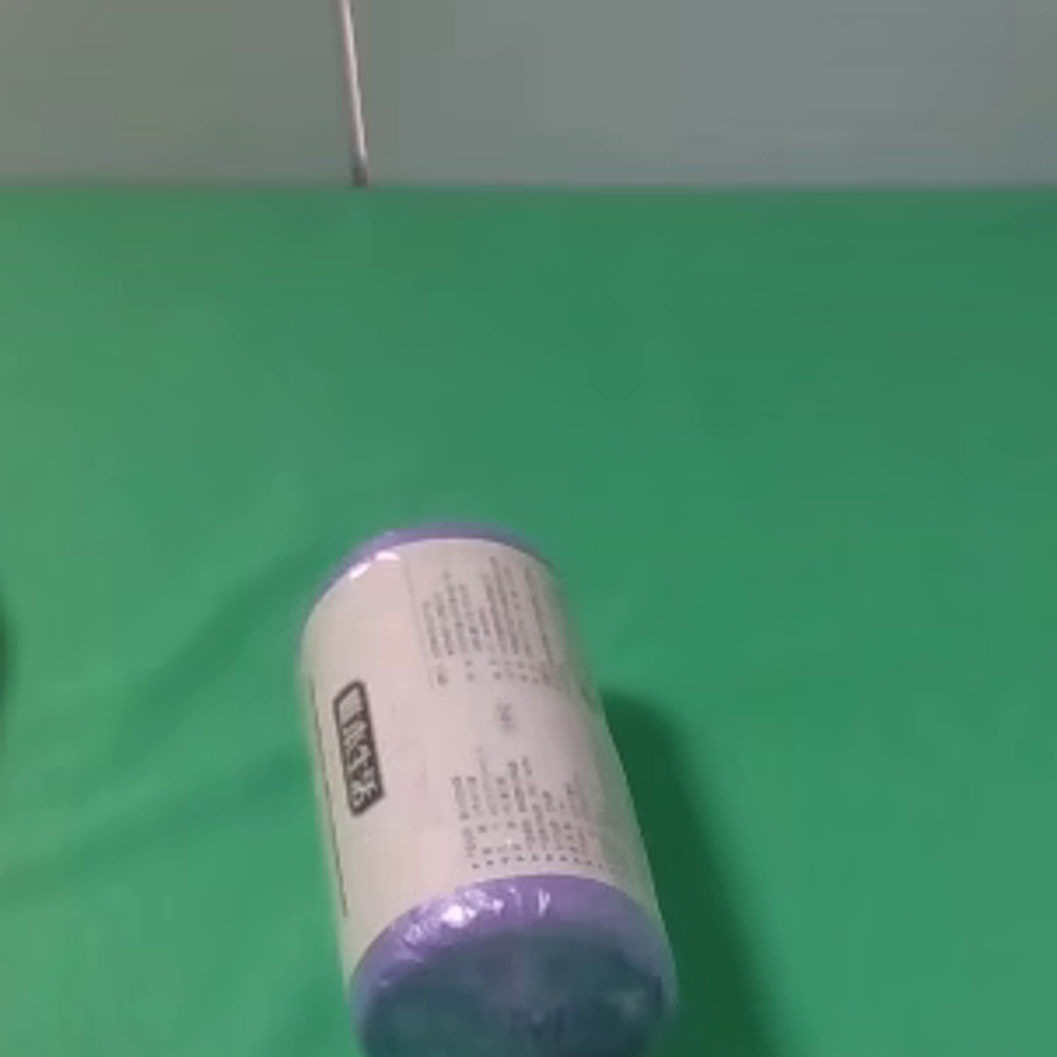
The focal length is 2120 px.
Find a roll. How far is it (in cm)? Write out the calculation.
Location: (509, 967)
Edge pixels: (326, 846), (623, 780)
Apparent size = √((623 - 326)² + (846 - 780)²) = 304 px
Actual size ≈ 6.0 cm
Distance = focal length · actual size / apparent size = 2120 · 6.0 / 304 = 41.8 cm
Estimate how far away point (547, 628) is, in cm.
45.1
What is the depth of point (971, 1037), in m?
0.44
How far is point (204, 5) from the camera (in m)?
0.65
